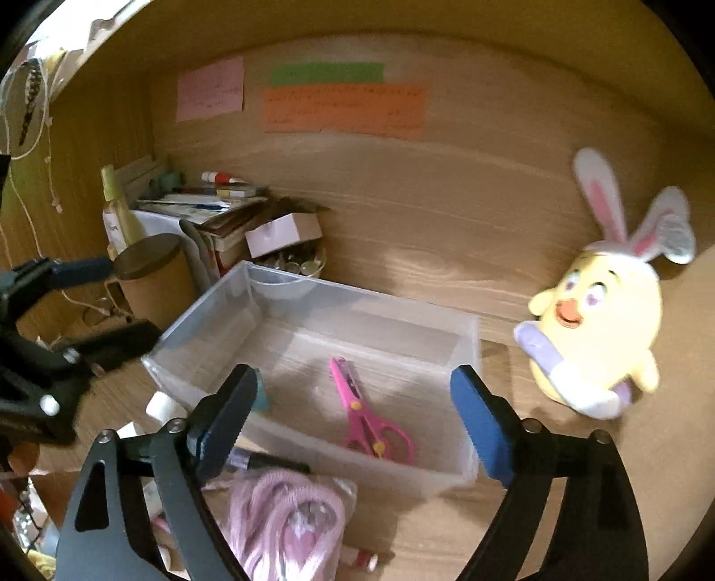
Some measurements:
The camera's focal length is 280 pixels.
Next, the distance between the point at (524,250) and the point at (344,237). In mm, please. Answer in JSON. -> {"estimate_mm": 238}
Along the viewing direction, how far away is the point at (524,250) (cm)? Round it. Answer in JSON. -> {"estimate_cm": 29}
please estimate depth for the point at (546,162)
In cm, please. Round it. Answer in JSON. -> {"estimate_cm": 22}
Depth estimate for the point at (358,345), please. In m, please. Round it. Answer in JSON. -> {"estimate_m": 0.31}
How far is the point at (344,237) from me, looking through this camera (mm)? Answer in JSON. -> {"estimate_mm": 365}
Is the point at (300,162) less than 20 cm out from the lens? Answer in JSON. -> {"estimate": false}
